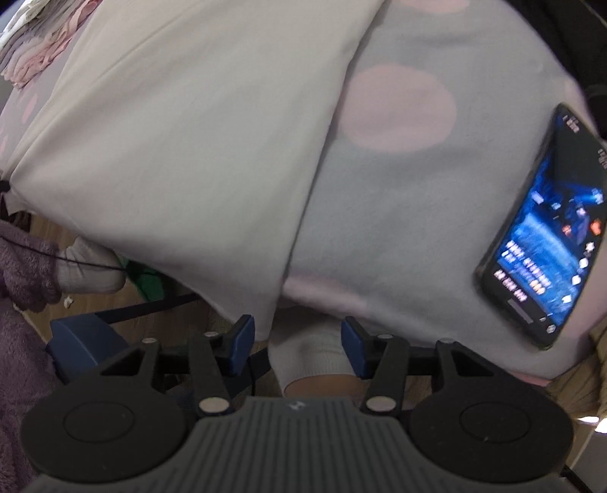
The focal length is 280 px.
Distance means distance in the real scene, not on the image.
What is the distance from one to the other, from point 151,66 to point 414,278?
278mm

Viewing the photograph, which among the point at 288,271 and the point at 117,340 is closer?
the point at 288,271

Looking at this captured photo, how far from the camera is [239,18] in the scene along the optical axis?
18.3cm

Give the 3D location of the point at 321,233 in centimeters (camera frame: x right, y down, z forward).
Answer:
(1.2, -1.3, 15.5)

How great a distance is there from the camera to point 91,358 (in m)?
0.232

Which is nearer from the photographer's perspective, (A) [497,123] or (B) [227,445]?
(B) [227,445]

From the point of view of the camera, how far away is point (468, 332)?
5.35 inches

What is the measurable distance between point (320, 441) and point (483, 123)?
18.0 centimetres

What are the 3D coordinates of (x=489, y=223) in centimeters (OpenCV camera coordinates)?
(10.4, -1.8, 13.1)

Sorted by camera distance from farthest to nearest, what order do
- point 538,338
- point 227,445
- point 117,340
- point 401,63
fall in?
point 117,340 → point 401,63 → point 538,338 → point 227,445

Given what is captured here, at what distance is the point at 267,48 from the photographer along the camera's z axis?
171 millimetres

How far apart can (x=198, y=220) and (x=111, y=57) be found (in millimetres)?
270

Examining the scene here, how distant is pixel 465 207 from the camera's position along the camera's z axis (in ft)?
0.443

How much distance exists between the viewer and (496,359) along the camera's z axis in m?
0.132

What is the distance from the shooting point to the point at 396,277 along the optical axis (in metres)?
0.146

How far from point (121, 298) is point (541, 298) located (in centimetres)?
98.9

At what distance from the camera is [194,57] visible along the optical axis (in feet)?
0.606

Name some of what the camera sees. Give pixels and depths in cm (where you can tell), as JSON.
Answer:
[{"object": "lit phone", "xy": [546, 242]}, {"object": "blue box", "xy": [83, 341], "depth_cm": 24.3}]
